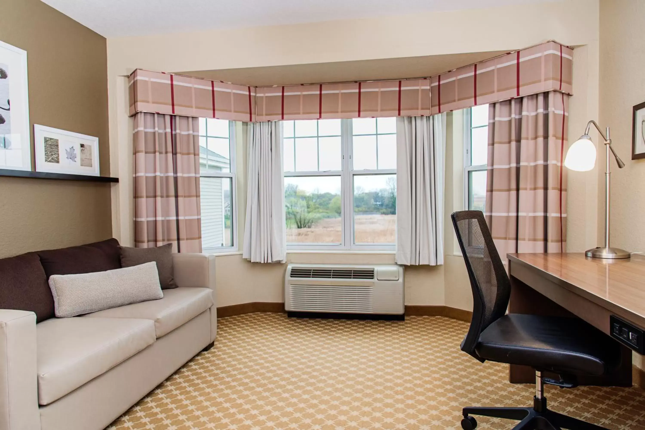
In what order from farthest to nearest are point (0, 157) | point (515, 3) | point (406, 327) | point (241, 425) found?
point (406, 327) → point (515, 3) → point (0, 157) → point (241, 425)

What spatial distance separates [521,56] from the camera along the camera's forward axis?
2.92 meters

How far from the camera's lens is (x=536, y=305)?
2412 millimetres

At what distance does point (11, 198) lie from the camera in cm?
252

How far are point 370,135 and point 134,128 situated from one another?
6.87 feet

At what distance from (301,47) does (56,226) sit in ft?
7.32

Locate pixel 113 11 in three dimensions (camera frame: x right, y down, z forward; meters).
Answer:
(-1.52, -1.48, 2.95)

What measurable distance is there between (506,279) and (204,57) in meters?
2.79

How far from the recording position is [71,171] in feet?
9.75

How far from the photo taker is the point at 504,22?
2926mm

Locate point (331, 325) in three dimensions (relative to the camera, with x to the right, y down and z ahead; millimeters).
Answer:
(82, 969, 3574)

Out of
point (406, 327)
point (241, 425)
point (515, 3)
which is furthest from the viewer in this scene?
point (406, 327)

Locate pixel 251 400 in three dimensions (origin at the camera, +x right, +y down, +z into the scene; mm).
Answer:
(-386, 1012, 2219)

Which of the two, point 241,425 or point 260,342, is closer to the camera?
point 241,425

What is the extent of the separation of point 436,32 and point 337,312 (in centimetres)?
244

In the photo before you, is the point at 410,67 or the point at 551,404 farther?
the point at 410,67

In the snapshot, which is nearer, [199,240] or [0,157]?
[0,157]

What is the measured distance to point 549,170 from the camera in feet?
9.25

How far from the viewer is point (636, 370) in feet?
7.82

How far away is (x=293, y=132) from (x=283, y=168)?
15.3 inches

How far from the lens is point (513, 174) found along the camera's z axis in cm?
299

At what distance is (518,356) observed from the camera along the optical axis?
1573 mm

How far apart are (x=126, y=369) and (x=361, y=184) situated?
2.57 m
